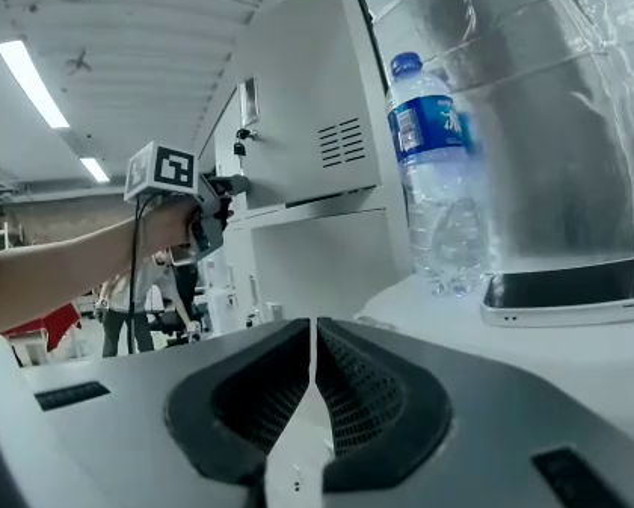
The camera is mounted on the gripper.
Of the point at (135, 40) and the point at (118, 188), the one with the larger depth is the point at (118, 188).
From the camera's viewpoint, the farther of the point at (138, 102) and the point at (429, 328) is the point at (138, 102).
The estimated depth of the point at (120, 171) from the camera is 3.31 metres.
